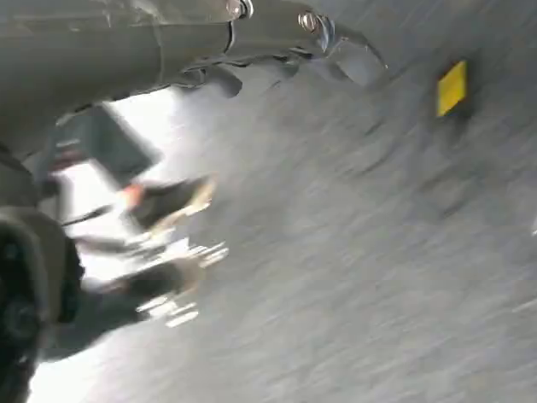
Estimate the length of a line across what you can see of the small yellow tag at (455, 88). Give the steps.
Physical size ≈ 5.2 cm
Edge pixels: (438, 88), (466, 88)
Size in pixels = 466 - 438 = 28 px
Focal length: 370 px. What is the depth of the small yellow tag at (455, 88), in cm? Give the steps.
Depth = focal length · physical size / size in pixels = 370 · 5.2 / 28 = 68.7 cm
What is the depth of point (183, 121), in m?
1.585
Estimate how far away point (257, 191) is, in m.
1.043
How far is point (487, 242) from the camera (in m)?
0.573
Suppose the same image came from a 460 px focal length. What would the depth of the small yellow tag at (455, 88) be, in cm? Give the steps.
Depth = focal length · physical size / size in pixels = 460 · 5.2 / 28 = 85.4 cm
